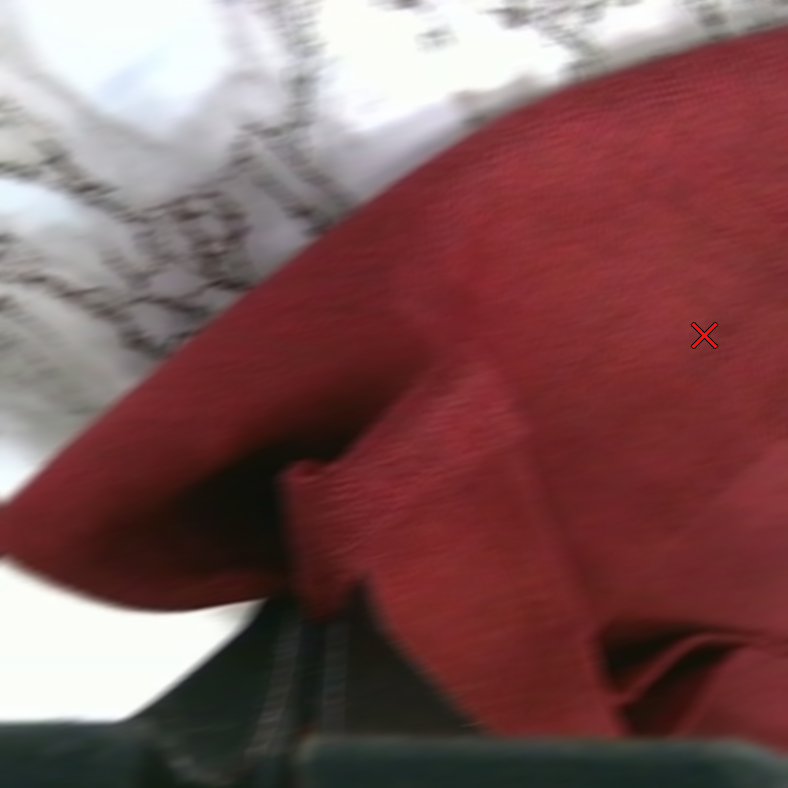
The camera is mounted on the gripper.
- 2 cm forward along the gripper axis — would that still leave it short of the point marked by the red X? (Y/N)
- Y.
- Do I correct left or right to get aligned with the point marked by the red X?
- Right, judging by the image.
